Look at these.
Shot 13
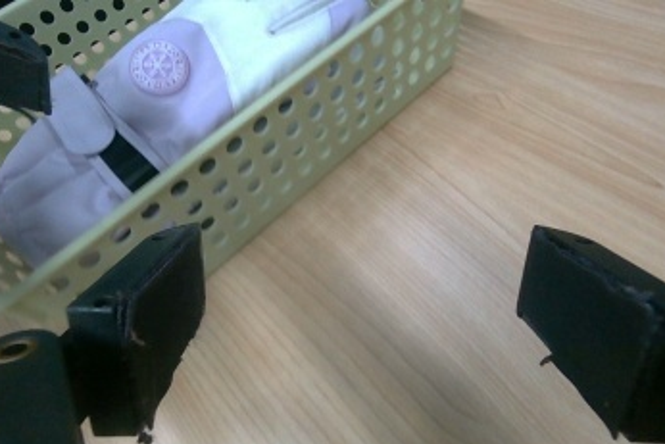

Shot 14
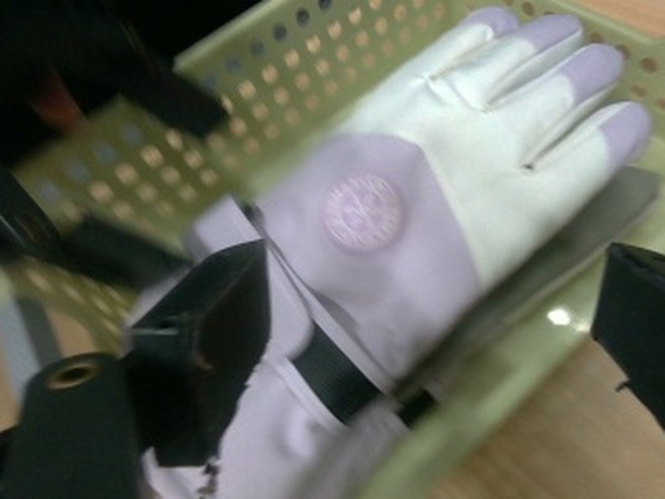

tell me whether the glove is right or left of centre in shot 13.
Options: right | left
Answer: left
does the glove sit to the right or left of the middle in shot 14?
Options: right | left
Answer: right
